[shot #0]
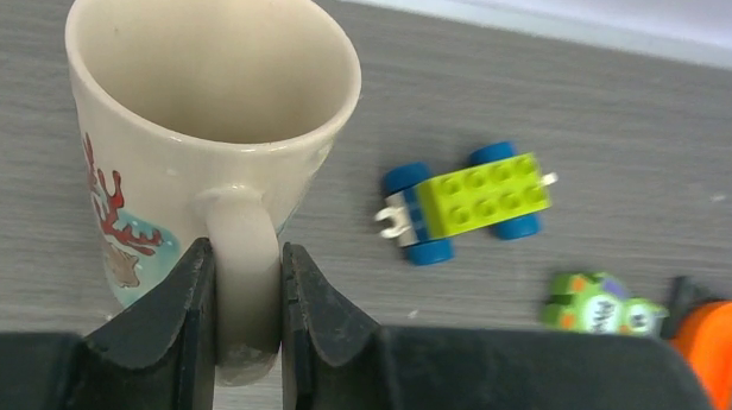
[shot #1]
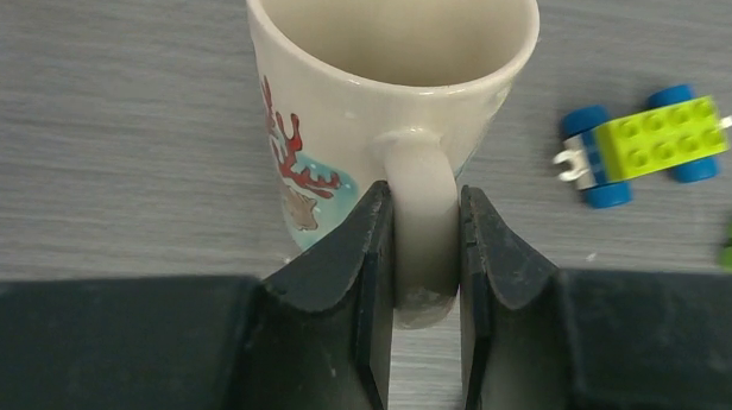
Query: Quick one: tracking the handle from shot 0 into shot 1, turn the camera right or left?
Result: right
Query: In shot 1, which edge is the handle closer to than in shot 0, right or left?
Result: right
